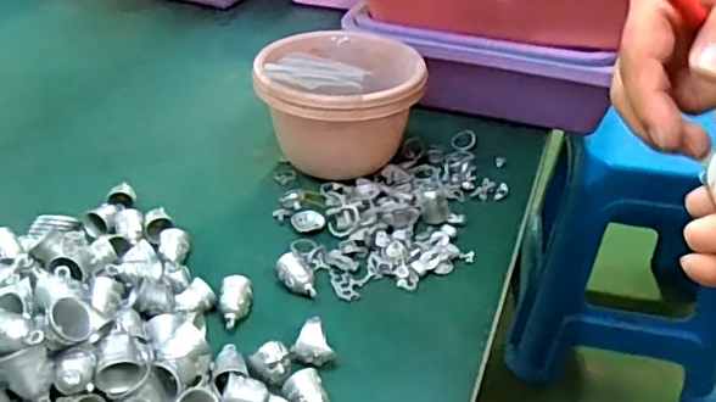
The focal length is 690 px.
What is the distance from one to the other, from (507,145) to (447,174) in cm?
8.1

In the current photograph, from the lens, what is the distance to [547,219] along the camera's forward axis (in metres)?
1.358

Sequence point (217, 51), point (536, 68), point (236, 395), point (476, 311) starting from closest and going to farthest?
point (236, 395), point (476, 311), point (536, 68), point (217, 51)

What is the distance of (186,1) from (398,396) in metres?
0.707

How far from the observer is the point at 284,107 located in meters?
0.570

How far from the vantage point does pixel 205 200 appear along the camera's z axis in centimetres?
61.6

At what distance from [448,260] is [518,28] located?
0.248 metres

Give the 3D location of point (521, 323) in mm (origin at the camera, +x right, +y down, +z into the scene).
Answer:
(317, 237, 1344)

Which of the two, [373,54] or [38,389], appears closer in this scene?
[38,389]

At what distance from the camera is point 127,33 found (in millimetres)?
869

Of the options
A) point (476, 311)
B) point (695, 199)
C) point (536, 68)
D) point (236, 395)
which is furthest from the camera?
point (536, 68)

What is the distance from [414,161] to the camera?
2.127 feet

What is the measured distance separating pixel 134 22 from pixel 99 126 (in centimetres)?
24.1

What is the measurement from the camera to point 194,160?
26.51 inches

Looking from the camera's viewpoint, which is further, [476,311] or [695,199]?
[476,311]

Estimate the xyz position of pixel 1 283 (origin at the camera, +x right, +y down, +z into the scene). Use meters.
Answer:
(-0.223, 0.052, 0.435)

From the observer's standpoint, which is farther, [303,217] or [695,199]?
[303,217]

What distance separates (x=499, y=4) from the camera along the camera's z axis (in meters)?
0.654

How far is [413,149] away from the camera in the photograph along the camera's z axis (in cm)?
65.5

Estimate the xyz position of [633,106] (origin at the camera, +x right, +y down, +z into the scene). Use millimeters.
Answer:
(118, -40, 298)

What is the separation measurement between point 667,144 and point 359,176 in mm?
357

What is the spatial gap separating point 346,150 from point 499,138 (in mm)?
172

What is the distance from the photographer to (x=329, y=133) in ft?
1.884
